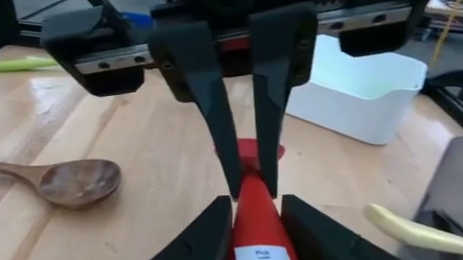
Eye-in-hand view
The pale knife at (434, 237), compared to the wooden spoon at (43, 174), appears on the right side in the image.
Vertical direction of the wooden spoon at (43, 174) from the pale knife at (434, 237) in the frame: up
